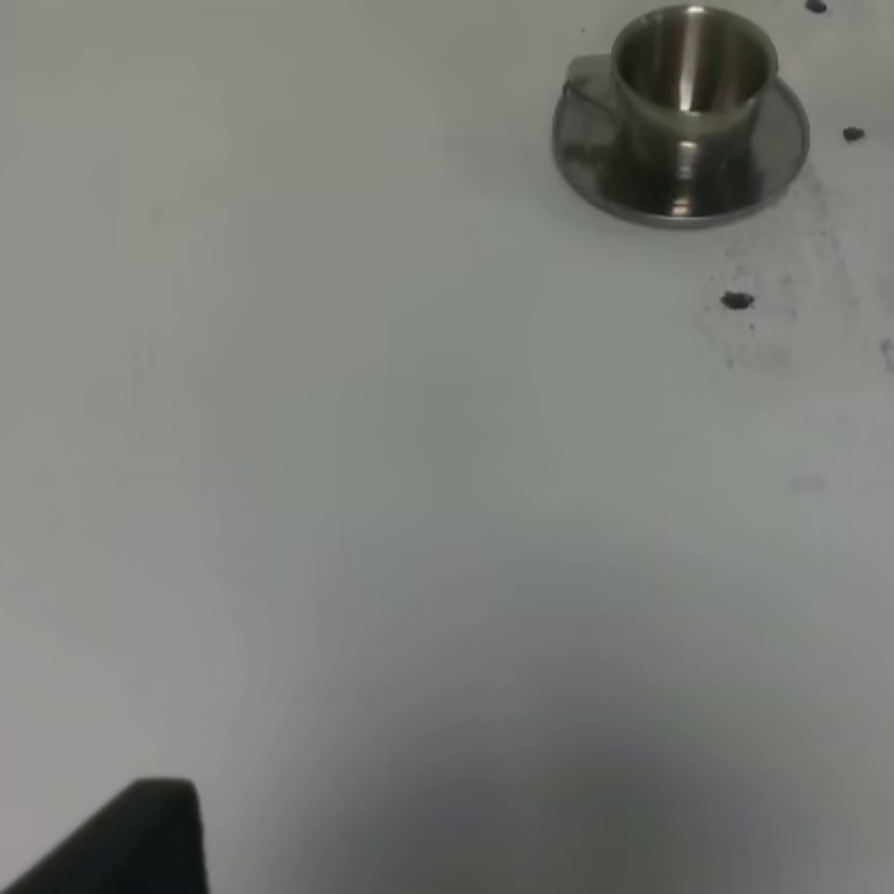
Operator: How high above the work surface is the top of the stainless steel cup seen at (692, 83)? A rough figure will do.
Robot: 37 millimetres
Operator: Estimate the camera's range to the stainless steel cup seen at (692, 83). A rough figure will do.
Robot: 452 millimetres
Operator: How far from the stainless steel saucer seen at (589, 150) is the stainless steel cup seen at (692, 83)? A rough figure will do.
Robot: 43 millimetres
